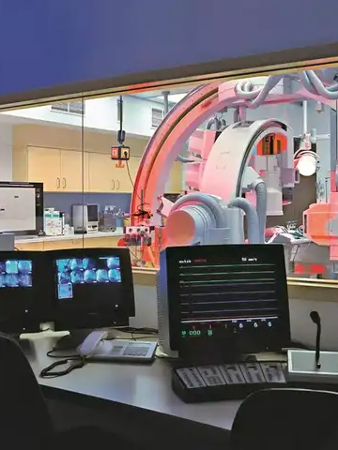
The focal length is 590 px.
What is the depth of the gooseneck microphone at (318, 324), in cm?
193.1
